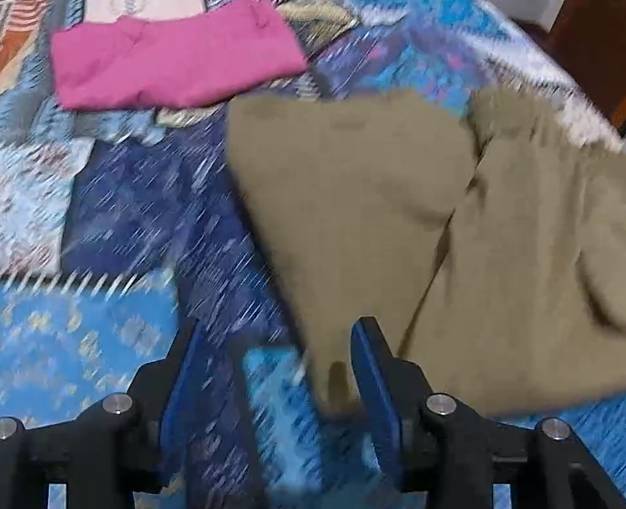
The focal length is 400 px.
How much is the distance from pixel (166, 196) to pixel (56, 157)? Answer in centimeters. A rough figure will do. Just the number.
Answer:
11
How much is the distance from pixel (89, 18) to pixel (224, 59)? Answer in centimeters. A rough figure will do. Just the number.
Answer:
22
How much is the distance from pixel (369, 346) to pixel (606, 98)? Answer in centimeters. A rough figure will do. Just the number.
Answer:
237
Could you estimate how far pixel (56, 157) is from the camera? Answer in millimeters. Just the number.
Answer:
261
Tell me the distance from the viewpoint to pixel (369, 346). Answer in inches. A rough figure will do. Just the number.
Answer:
4
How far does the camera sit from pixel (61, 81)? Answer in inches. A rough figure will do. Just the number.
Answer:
14
